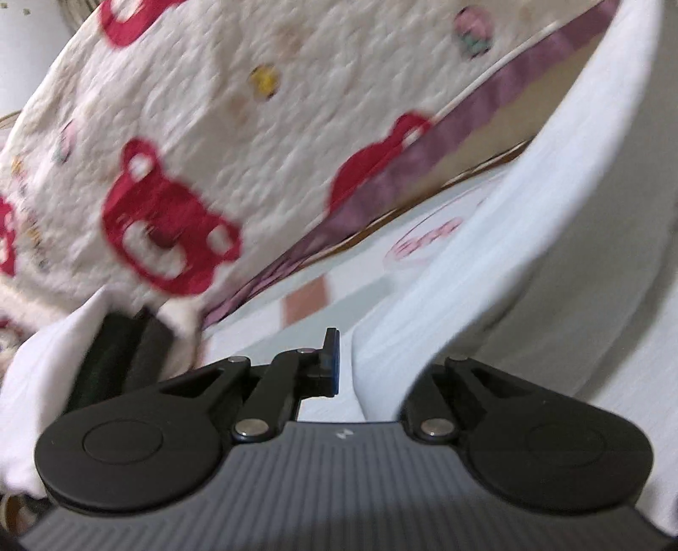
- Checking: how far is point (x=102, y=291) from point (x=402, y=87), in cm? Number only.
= 45.8
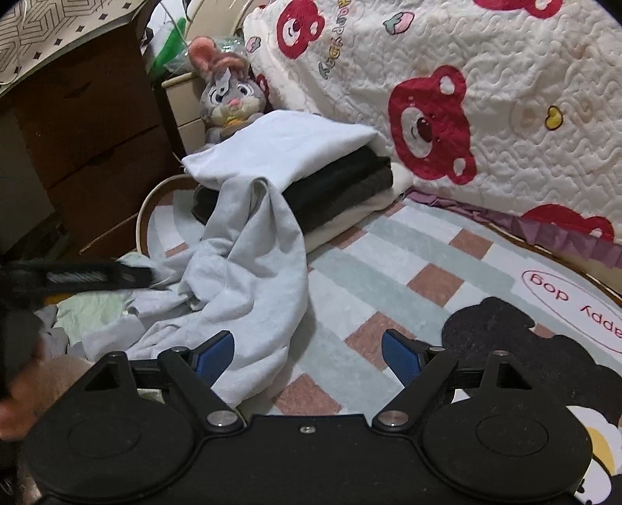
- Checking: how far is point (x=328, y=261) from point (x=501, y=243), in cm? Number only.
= 32.8
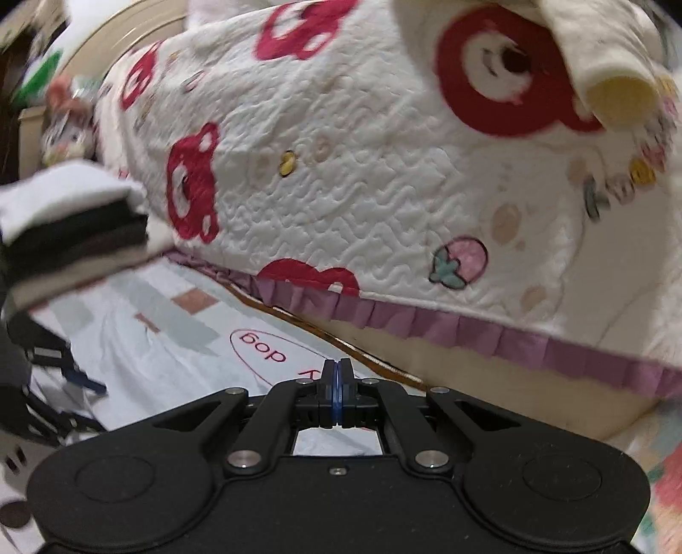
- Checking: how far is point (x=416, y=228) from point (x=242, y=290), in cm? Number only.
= 34.2
